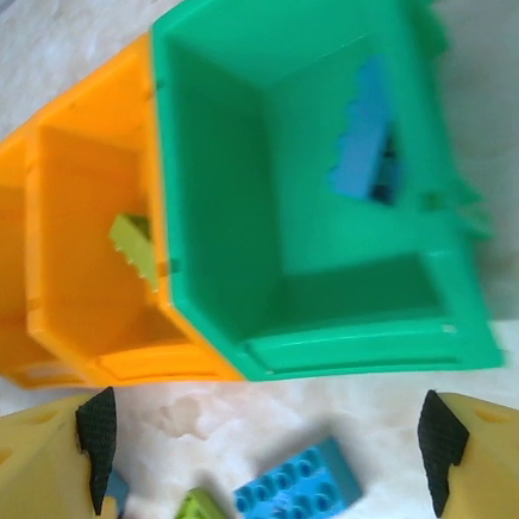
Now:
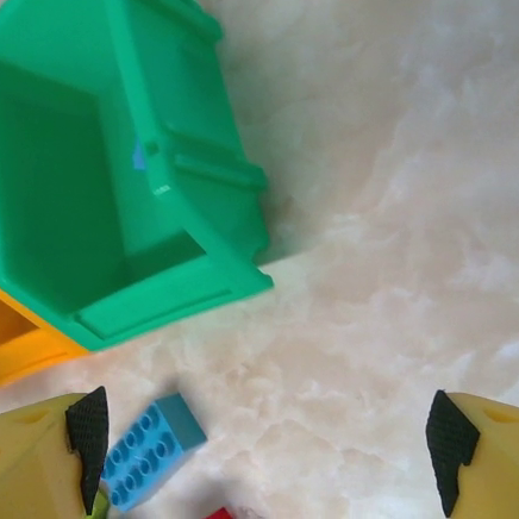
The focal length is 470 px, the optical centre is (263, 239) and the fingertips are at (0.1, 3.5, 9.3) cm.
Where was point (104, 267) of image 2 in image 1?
[265, 287]
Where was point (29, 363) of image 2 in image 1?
[164, 373]
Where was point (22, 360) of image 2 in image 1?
[157, 367]
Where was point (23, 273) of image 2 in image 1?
[202, 294]
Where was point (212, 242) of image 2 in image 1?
[471, 313]
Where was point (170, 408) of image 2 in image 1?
[327, 456]
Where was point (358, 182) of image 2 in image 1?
out of view
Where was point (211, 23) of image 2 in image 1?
[441, 32]
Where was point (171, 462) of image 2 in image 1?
[327, 516]
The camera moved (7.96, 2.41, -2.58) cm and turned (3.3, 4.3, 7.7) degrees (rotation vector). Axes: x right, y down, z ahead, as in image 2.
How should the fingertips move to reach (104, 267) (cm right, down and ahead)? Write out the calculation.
Same point in image 1: (265, 287)
Lens distortion: small
With the camera's turn undone = (265, 287) rotated by (-3.3, -4.3, -7.7) degrees = (238, 316)
Shift in x = 238 - 104 = 134 px
Pixels from centre = 238 - 263 = -25 px
Depth = (focal length · move right - pixels from centre · move ahead) / shift = (470 · 7.96 - (-25) · (-2.58)) / 134 = (3741.2 - 64.5) / 134 = 3676.7 / 134 = 27.4 cm
Right of the camera = (x - centre x) · depth / focal length = (104 - 263) · 27.4 / 470 = -9.3 cm
Down from the camera = (y - centre y) · depth / focal length = (267 - 239) · 27.4 / 470 = 1.6 cm
From the fingertips = (right, down, depth) - fingertips = (-9.3, 1.6, 27.4) - (0.1, 3.5, 9.3) = (-9.4, -1.9, 18.1) cm
Would closing now pinch that exact spot? no
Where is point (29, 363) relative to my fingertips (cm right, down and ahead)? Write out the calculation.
Same point in image 1: (164, 373)
Lens distortion: small
With the camera's turn undone = (164, 373) rotated by (-3.3, -4.3, -7.7) degrees = (146, 420)
Shift in x = 146 - 29 = 117 px
Pixels from centre = 146 - 263 = -117 px
Depth = (focal length · move right - pixels from centre · move ahead) / shift = (470 · 7.96 - (-117) · (-2.58)) / 117 = (3741.2 - 301.86) / 117 = 3439.34 / 117 = 29.4 cm
Right of the camera ≈ -14.8 cm
Down from the camera ≈ 7.8 cm
From the fingertips = (right, down, depth) - fingertips = (-14.8, 7.8, 29.4) - (0.1, 3.5, 9.3) = (-14.9, 4.3, 20.1) cm
Would closing now pinch that exact spot? no
